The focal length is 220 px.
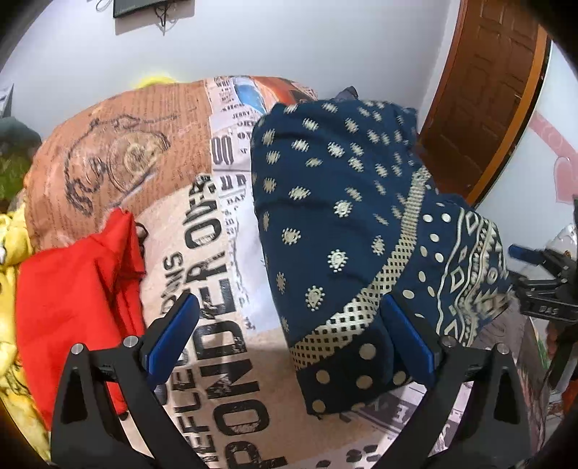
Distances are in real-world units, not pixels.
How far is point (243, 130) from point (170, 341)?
32.2 centimetres

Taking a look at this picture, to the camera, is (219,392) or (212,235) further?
(212,235)

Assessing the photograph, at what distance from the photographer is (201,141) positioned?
308 millimetres

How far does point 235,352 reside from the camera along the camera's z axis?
5.58 inches

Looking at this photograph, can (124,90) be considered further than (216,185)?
Yes

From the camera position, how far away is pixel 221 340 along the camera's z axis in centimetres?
14.5

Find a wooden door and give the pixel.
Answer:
(484, 90)

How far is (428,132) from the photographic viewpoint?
62.13 inches

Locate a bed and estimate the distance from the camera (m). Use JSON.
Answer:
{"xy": [202, 274], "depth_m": 0.176}

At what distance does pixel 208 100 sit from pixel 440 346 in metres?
0.53

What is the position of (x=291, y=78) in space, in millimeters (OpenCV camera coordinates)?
(10, -920, 1096)

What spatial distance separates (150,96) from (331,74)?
1.19 m

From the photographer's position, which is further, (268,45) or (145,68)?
(268,45)

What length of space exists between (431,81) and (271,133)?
2.12m

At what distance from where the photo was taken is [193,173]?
0.27m

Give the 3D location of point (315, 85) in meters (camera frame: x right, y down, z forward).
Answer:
(0.163, -0.934, 1.176)

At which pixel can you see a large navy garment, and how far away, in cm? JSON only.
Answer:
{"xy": [335, 231], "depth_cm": 11.9}

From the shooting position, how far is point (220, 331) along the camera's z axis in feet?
0.49

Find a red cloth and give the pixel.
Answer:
(75,288)

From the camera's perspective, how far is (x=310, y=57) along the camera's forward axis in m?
1.01

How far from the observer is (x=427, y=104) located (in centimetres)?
145.8
